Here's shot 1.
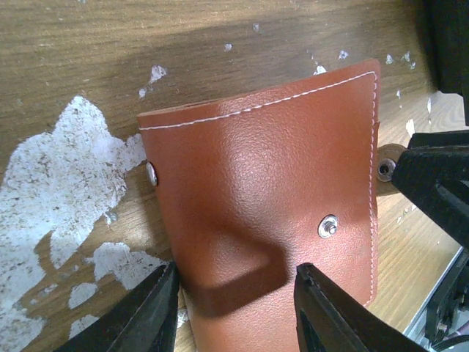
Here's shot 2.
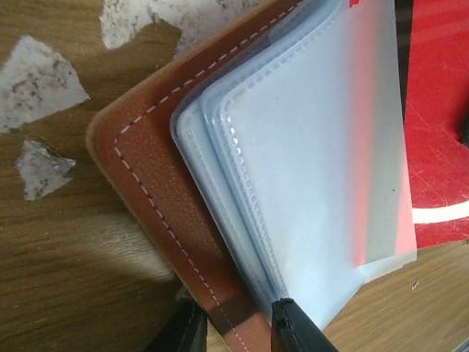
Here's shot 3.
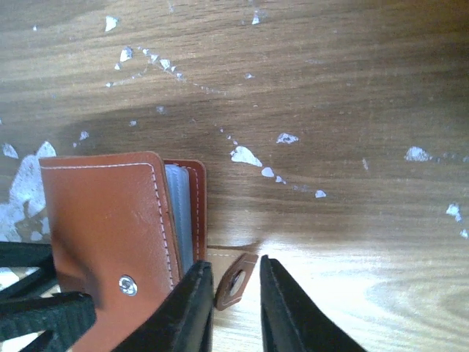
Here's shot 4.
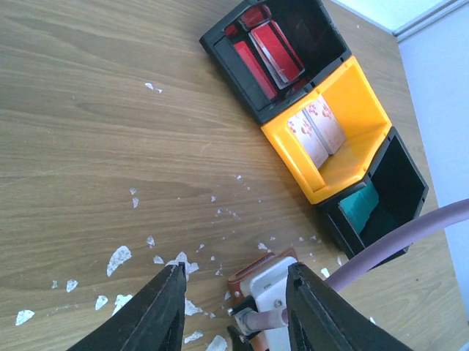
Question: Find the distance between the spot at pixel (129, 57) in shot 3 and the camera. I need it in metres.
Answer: 0.126

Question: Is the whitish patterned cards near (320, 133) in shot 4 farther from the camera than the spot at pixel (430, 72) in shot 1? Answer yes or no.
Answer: Yes.

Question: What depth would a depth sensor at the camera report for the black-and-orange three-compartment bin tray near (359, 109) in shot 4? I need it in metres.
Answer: 0.429

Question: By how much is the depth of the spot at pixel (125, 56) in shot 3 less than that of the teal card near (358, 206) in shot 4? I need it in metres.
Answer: 0.319

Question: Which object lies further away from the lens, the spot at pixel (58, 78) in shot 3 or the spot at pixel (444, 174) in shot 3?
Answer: spot at pixel (58, 78) in shot 3

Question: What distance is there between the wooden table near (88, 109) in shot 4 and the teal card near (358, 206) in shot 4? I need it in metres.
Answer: 0.390

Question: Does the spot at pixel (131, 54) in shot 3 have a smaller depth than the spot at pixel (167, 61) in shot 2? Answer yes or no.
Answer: No.

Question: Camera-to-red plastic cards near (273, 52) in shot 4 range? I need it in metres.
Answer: 0.407

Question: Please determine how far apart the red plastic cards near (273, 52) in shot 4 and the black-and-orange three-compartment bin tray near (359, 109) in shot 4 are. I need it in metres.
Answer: 0.155

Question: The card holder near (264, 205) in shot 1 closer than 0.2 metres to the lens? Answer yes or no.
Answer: Yes.

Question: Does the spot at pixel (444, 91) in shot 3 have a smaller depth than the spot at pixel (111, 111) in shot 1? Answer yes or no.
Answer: No.

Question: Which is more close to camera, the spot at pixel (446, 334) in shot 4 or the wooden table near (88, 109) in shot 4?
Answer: wooden table near (88, 109) in shot 4

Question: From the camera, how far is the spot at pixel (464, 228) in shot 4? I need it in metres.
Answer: 0.633

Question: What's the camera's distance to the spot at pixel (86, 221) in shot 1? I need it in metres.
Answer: 0.077

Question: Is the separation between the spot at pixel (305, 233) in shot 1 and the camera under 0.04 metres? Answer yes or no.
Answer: No.

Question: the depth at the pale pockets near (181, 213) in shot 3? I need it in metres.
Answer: 0.115

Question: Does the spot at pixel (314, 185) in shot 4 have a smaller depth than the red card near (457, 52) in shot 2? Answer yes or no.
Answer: No.

